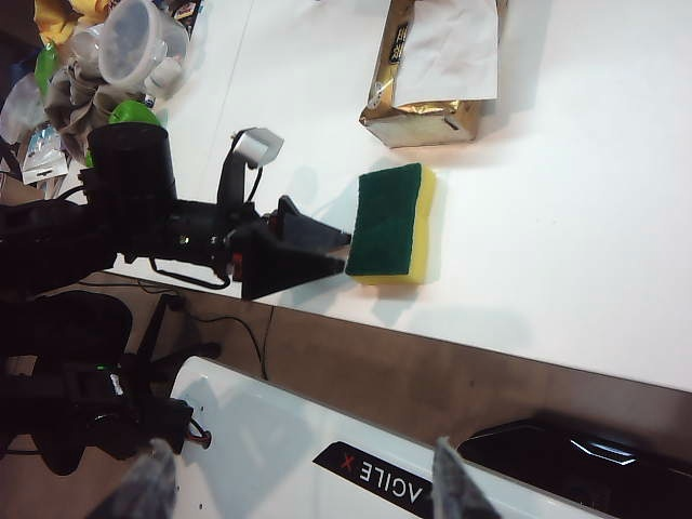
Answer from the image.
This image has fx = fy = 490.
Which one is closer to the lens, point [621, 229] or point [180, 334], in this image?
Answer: Should be point [621, 229].
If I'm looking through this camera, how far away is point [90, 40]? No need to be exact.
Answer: The camera is 105 centimeters from point [90, 40].
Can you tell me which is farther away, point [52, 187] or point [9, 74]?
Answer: I'd go with point [9, 74].
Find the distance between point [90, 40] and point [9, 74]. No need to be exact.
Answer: Roughly 58 centimeters.
